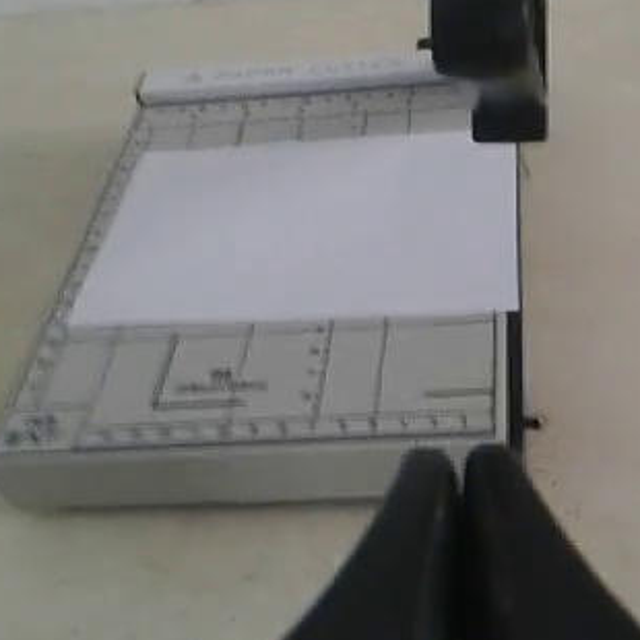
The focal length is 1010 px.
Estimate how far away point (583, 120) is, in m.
0.49
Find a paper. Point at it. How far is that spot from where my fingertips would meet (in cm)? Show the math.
Where the fingertips would meet: pixel (459, 520), depth ≈ 12.0 cm
Paper: pixel (364, 228), depth ≈ 39.9 cm
Forward = object depth − fingertip depth = 39.9 − 12.0 = 27.9 cm
Right of the fingertips ≈ -3.9 cm
Down from the fingertips ≈ -4.1 cm
Total distance = √(forward² + right² + down²) = √(27.9² + (-3.9)² + (-4.1)²) = 28.5 cm
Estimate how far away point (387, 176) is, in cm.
42.1
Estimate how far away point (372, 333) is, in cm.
35.8
